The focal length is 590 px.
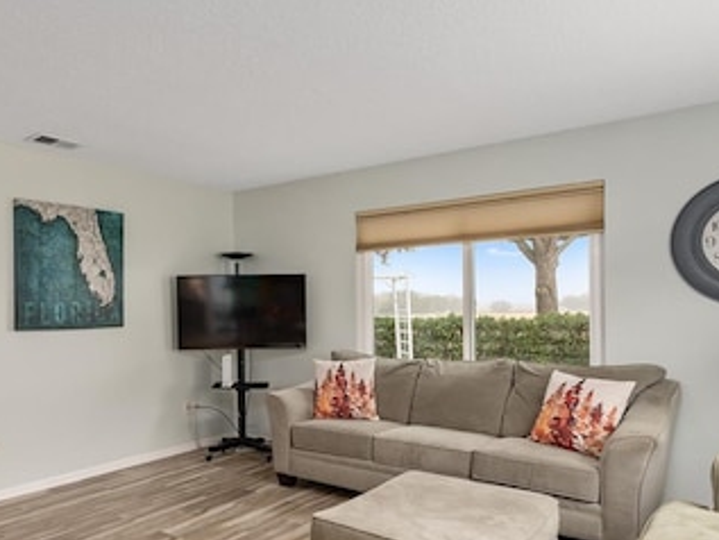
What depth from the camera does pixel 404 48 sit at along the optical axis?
2.78m

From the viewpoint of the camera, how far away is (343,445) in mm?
3808

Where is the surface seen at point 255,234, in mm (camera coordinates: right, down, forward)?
(-1017, -311, 5509)

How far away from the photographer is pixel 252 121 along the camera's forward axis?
3590mm

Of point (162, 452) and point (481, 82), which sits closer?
point (481, 82)

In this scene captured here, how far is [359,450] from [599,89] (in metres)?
2.42

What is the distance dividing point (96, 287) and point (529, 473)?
3182 mm

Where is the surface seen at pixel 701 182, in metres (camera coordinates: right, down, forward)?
(1.86, -0.45, 3.87)

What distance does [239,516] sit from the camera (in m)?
3.35

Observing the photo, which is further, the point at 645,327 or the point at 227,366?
the point at 227,366

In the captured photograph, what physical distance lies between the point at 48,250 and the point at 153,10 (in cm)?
232

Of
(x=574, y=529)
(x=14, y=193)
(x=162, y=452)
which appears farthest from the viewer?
(x=162, y=452)

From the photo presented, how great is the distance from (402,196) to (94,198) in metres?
2.38

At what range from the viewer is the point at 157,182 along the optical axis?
484cm

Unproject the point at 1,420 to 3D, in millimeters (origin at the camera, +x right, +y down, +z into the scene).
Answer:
(-2405, 1009, 3468)

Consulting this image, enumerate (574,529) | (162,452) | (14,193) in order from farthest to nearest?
(162,452) → (14,193) → (574,529)

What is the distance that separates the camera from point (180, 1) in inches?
86.1

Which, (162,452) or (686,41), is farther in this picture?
(162,452)

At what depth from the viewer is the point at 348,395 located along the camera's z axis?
13.8 ft

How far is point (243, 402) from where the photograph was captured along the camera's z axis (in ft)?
16.4

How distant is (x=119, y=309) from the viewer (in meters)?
4.37

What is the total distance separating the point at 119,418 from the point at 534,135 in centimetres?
363

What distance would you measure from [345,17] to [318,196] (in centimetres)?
279
